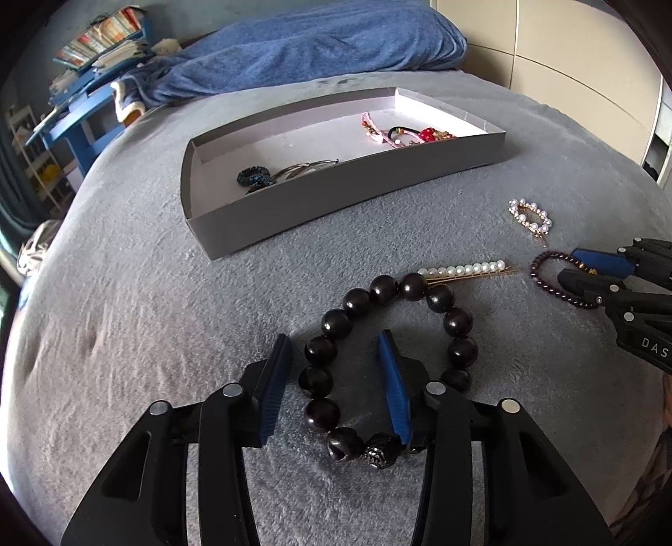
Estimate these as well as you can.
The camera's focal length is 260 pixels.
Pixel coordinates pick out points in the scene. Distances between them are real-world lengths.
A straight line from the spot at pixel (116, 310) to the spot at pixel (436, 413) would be 0.20 m long.
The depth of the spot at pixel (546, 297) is 0.12 m.
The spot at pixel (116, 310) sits 0.14 m from the camera.
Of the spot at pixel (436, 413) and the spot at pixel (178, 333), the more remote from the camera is the spot at pixel (178, 333).
